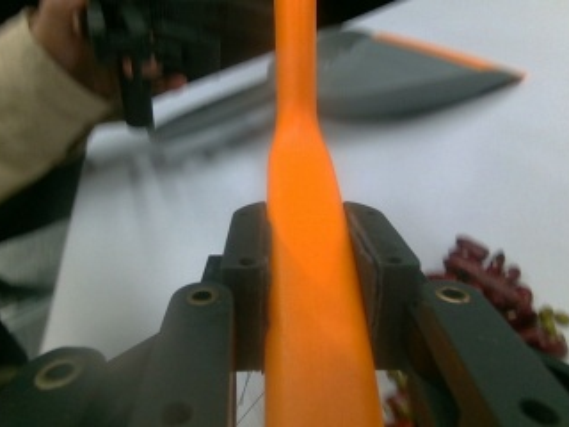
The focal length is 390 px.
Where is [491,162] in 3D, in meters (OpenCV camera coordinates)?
(0.113, -0.028, 0.214)

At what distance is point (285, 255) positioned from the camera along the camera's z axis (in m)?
0.088

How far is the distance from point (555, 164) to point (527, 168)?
0.041ft

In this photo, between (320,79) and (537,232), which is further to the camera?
(320,79)

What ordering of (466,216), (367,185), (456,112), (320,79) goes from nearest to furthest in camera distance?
1. (466,216)
2. (367,185)
3. (456,112)
4. (320,79)

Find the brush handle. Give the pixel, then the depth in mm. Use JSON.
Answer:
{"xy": [299, 178], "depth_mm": 102}

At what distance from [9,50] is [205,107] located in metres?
0.139

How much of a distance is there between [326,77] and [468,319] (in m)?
0.333

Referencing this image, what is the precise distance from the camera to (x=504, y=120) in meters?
0.240

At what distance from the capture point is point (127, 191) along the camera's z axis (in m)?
0.304

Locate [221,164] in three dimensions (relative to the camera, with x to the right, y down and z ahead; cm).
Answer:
(-4.8, -3.7, 29.4)

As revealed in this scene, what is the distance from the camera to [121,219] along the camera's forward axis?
0.898 feet

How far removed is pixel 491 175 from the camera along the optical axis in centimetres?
20.6

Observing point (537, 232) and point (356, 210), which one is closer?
point (356, 210)

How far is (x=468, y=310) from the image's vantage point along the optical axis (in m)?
0.066

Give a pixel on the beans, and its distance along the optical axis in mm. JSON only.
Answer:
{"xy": [509, 285], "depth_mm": 152}

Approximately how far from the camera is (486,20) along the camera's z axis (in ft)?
1.199

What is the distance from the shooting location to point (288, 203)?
0.319ft

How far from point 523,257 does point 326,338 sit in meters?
0.128
